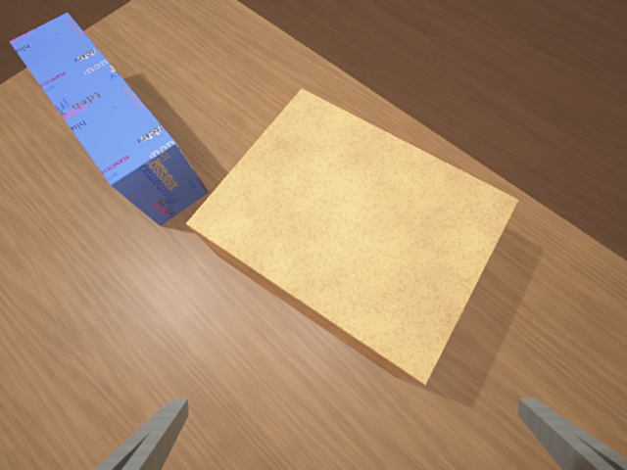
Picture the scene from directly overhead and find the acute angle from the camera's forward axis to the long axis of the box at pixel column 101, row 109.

37 deg

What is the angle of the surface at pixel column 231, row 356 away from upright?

90 deg

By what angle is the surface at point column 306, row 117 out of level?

0 deg

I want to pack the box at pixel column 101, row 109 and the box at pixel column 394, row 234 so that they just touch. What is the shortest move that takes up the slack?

6.9cm

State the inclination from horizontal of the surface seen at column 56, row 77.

0 deg

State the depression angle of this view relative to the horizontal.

70 deg

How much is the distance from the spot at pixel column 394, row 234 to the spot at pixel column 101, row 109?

33.9cm

